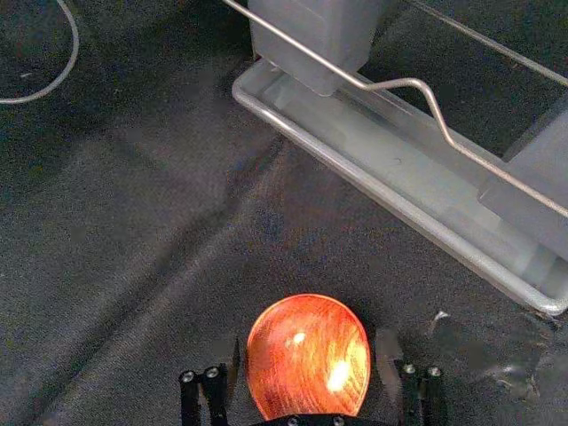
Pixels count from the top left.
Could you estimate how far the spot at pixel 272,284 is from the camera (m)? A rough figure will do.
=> Roughly 0.21 m.
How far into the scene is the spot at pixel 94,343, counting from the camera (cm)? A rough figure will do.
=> The camera is 20 cm from the spot at pixel 94,343.
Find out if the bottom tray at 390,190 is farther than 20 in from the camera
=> nope
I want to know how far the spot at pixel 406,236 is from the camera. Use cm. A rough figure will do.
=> I'd estimate 22 cm.
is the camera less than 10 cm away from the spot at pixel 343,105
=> nope
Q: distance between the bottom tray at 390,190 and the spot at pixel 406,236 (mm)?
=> It's about 31 mm.
